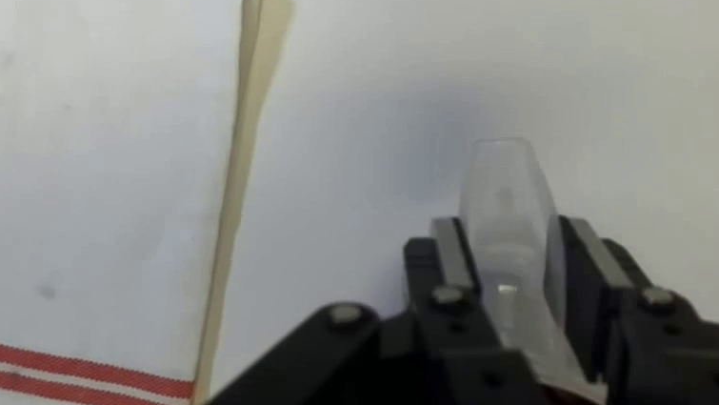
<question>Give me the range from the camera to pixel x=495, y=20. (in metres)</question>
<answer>0.362</answer>
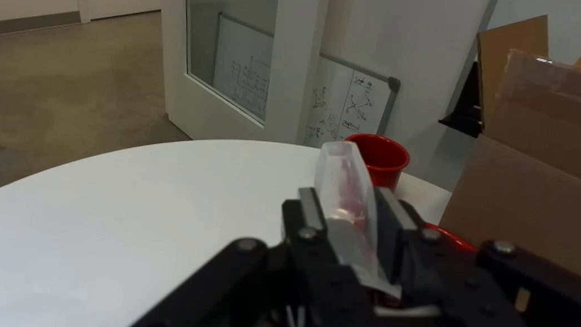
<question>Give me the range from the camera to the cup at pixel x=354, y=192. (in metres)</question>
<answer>0.175</answer>
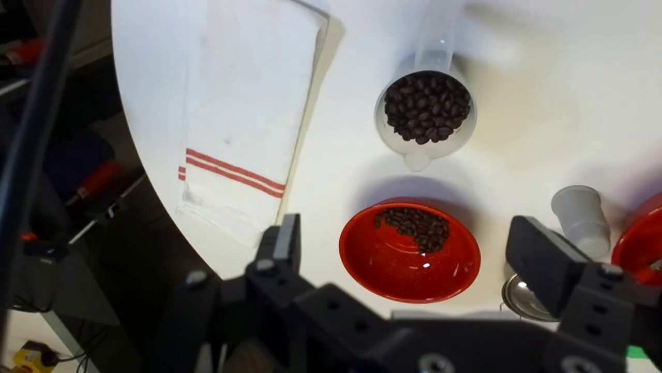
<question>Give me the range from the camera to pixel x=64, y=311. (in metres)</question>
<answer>0.678</answer>
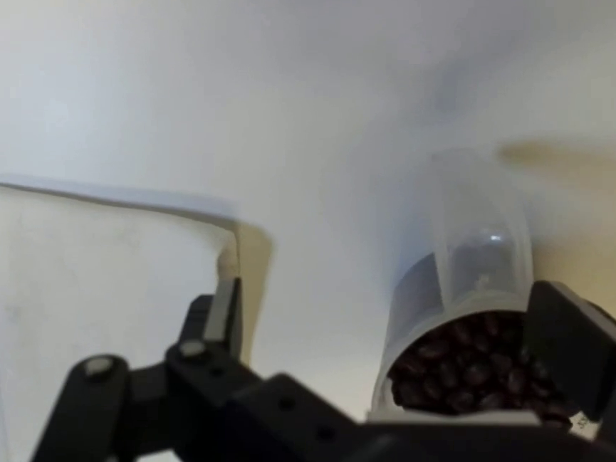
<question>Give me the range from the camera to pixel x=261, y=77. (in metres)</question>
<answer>0.236</answer>
